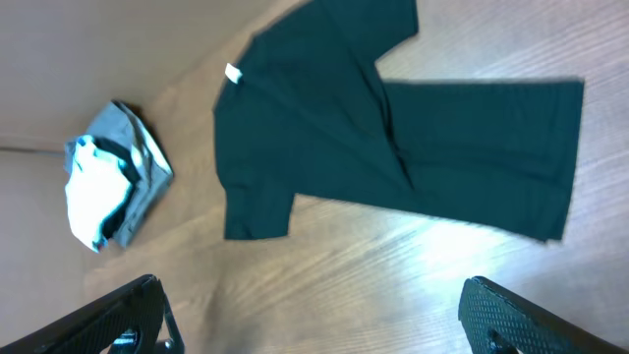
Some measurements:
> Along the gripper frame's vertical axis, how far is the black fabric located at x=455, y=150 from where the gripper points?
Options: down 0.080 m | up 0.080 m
down 0.080 m
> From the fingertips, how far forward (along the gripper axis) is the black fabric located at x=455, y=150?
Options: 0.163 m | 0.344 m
0.344 m
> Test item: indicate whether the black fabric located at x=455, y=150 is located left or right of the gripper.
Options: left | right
right
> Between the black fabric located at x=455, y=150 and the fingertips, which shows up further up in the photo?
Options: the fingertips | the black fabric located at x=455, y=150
the black fabric located at x=455, y=150
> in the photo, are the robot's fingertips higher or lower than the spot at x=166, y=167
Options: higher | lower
lower
